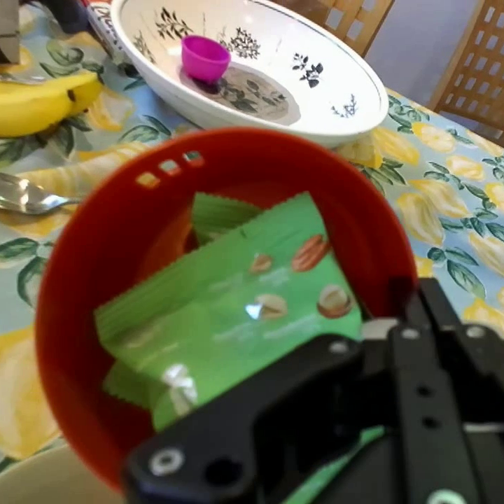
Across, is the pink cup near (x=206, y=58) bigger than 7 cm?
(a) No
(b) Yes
a

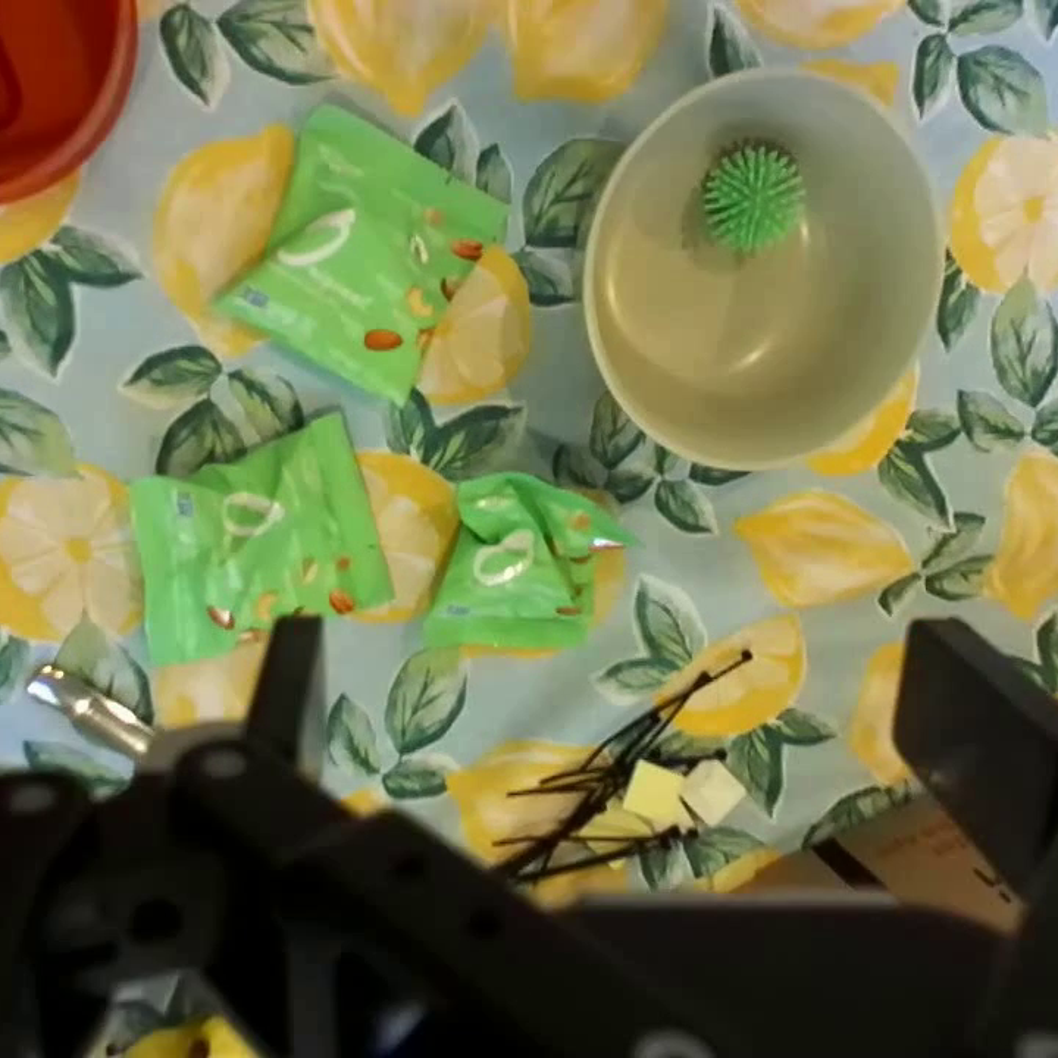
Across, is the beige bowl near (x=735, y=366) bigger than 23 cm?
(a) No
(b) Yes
a

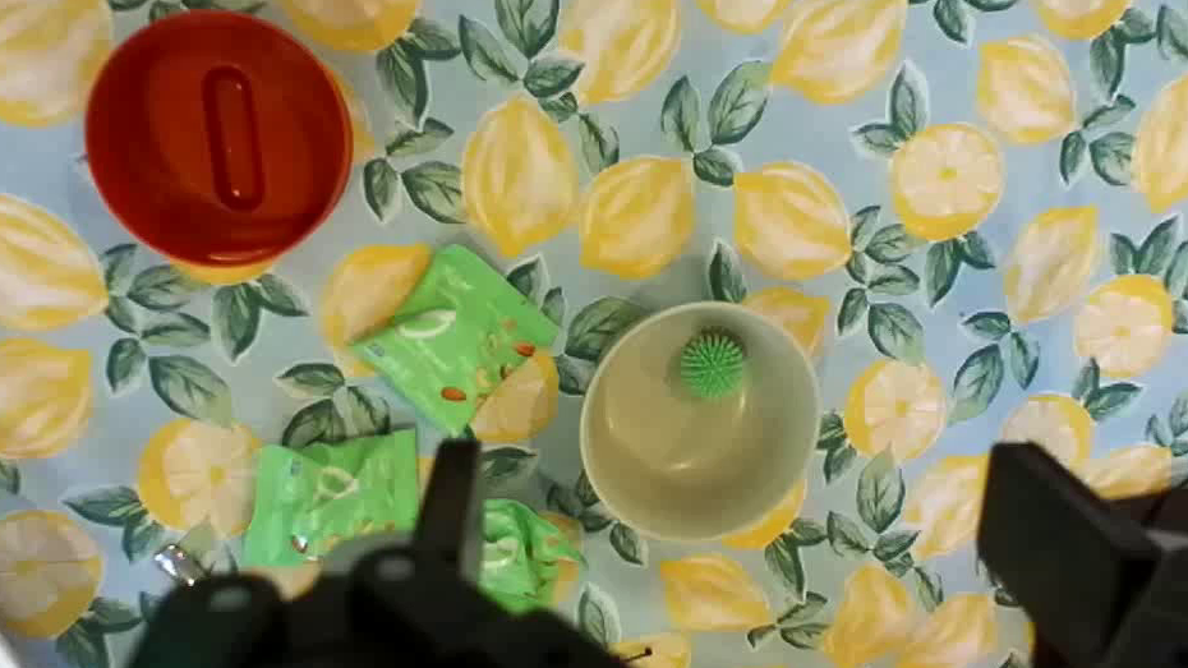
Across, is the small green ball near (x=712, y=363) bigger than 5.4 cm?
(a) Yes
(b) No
b

